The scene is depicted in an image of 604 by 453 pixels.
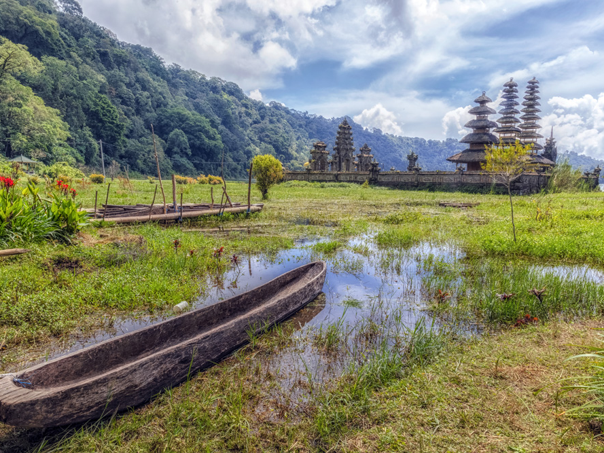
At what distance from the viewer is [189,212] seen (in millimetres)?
11831

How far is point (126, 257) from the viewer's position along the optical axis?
267 inches

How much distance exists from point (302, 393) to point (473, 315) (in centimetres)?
310

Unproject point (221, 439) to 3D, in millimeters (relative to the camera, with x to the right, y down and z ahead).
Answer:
(-640, 1673, 2623)

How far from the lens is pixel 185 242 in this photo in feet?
27.3

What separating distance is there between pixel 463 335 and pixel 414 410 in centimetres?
193

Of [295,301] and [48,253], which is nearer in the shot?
[295,301]

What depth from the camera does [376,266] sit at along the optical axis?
7554 millimetres

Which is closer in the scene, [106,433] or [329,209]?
[106,433]

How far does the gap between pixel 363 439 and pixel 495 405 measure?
1219mm

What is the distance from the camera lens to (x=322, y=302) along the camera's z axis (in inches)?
224

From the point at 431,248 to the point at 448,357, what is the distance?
18.5 feet

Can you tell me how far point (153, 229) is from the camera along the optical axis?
9458 mm

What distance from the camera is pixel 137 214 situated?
11.0m

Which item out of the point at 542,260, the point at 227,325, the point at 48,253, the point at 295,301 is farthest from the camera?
the point at 542,260

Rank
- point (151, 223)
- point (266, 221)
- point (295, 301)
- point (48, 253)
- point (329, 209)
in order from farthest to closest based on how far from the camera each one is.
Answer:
point (329, 209) > point (266, 221) > point (151, 223) > point (48, 253) > point (295, 301)

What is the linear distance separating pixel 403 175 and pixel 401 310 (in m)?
27.4

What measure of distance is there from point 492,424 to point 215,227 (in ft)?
31.8

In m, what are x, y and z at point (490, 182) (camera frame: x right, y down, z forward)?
(14.56, -3.42, 26.79)

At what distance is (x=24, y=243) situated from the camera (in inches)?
263

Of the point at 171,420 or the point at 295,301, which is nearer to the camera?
the point at 171,420

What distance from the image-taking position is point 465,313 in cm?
511

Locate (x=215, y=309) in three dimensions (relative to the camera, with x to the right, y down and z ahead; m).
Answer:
(-1.11, 1.06, 4.27)
